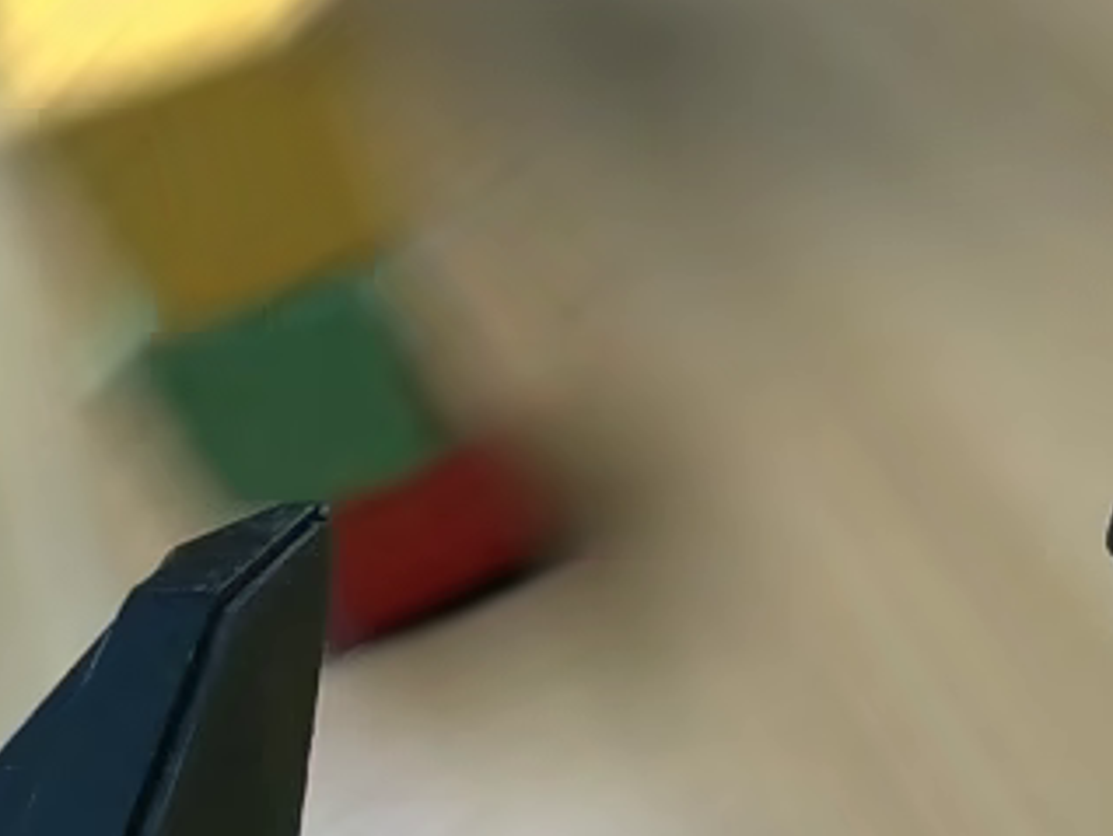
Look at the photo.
### To get the yellow block at (152, 36) sharp after focusing on the red block at (432, 536), would the focus have to move farther out?
no

### Which of the red block at (432, 536) or the yellow block at (152, 36) leaves more empty space between itself and the top of the image?
the red block

### Suppose a person claims the yellow block at (152, 36) is closer to the lens than the red block at (432, 536). Is that person right or wrong?
right

### After a horizontal flip of the image, would the red block at (432, 536) sit on the right side of the yellow block at (152, 36)?
no

### Panning a tight window horizontally from the red block at (432, 536) toward the yellow block at (152, 36): is that a pan to the right or left?
left

### If the photo were flipped upside down, which of the red block at (432, 536) or the green block at (299, 397) would end up nearer the top edge?
the red block

